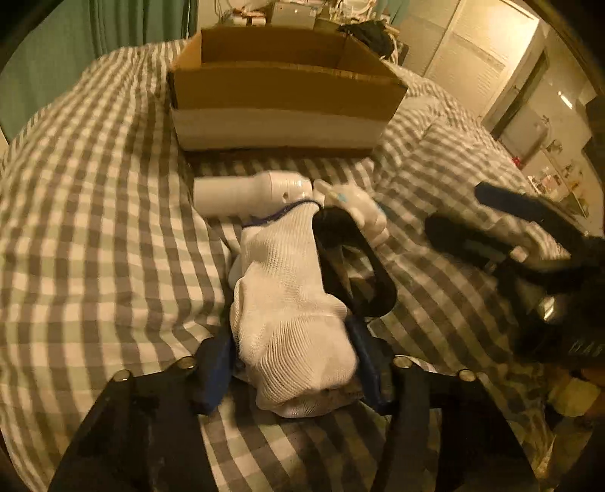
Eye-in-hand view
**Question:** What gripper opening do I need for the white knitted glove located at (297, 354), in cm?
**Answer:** 5.1 cm.

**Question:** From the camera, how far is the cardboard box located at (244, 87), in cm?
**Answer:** 14.4 cm.

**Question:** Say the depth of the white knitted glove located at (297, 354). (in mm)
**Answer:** 81 mm.

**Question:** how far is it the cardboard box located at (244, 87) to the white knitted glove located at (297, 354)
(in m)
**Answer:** 0.184 m.

